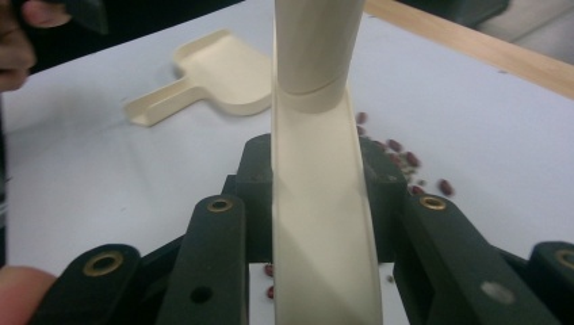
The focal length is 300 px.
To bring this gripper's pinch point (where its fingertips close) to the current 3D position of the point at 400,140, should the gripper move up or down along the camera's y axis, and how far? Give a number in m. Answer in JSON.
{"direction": "up", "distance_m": 0.027}

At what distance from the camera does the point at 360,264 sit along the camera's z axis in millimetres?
73

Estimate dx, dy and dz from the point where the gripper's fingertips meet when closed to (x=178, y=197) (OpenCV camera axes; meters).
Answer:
(-0.102, 0.023, 0.141)

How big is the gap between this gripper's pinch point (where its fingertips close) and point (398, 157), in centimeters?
17.1

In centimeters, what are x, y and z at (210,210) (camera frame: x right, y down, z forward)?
(-1.9, 1.2, 7.2)

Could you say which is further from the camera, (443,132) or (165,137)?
(165,137)

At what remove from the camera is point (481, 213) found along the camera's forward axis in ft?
0.72

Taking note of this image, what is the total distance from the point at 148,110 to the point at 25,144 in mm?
143

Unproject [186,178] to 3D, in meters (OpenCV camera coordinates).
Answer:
(-0.091, 0.014, 0.267)

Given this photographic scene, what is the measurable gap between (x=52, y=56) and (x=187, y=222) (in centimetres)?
42.1

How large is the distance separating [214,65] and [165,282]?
36.0cm

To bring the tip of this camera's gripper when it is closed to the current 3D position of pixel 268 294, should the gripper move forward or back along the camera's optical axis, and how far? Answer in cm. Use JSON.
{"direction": "forward", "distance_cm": 8.1}

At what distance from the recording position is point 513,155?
9.91 inches

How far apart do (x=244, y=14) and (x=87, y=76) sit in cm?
25.3

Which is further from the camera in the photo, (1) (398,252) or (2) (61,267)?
(2) (61,267)

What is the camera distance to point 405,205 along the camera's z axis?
76 millimetres

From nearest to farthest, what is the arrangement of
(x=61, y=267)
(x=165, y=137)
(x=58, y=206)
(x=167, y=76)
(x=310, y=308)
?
(x=310, y=308), (x=61, y=267), (x=58, y=206), (x=165, y=137), (x=167, y=76)

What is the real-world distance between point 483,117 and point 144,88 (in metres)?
0.38

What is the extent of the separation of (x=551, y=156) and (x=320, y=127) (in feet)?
0.86

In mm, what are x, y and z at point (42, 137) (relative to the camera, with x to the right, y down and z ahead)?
(-269, -27, 322)

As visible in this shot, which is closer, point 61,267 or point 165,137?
point 61,267

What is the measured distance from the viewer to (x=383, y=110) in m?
0.30

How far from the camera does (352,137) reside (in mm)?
92

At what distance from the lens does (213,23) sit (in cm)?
47.0

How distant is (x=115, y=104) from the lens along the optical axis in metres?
0.35

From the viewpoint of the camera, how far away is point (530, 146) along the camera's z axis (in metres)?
0.26

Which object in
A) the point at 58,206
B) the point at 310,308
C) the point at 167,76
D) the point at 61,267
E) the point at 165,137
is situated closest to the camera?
the point at 310,308
